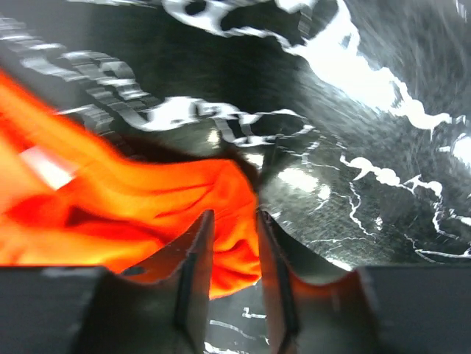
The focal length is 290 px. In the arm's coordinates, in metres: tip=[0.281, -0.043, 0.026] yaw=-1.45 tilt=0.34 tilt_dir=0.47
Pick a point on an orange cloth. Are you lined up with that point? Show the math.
Orange cloth: pixel (123, 208)
Spot straight below the gripper: (238, 202)
Offset right in the picture ≈ -0.064 m
Offset up in the picture ≈ -0.003 m
Picture right, in the arm's axes = (cos(yaw), sin(yaw)) = (cos(-1.45), sin(-1.45)) = (0.121, -0.993)
Picture up, in the arm's axes = (-sin(yaw), cos(yaw)) = (0.993, 0.121)
Move = offset right · picture right + offset up · picture up = -0.064 · (0.121, -0.993) + (-0.003) · (0.993, 0.121) = (-0.011, 0.063) m
Target = tip + move = (0.281, -0.043) + (-0.011, 0.063) = (0.270, 0.020) m
Length of the move = √((-0.011)² + 0.063²) = 0.064 m
Lined up (within 0.02 m)? 0.064 ≥ 0.02, so no
